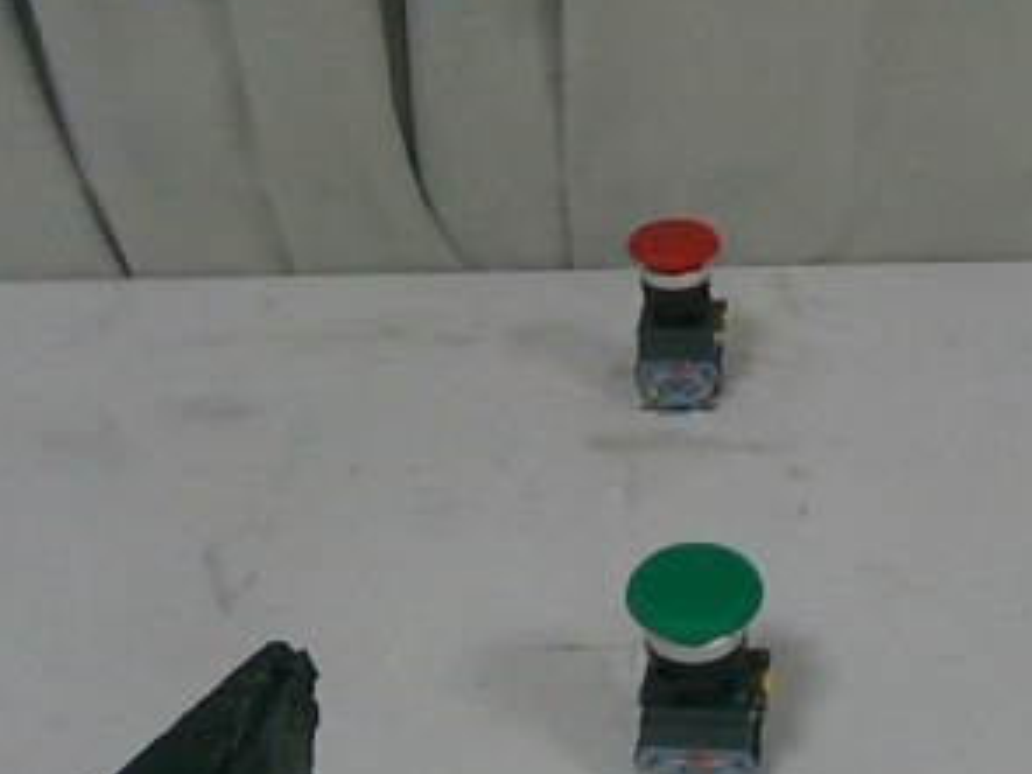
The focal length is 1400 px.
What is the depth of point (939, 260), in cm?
71.1
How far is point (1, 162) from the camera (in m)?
0.673
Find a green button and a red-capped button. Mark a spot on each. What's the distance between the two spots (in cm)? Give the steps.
Green button: pixel (694, 590), depth ~ 39.1 cm
Red-capped button: pixel (669, 246), depth ~ 57.5 cm
Offset in the image plane ~ 10.8 cm
Depth offset = 57.5 - 39.1 = 18.4 cm
Total distance = sqrt(offset in the image plane**2 + depth offset**2) = sqrt(10.8**2 + 18.4**2) = 21.3 cm
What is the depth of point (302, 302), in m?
0.698
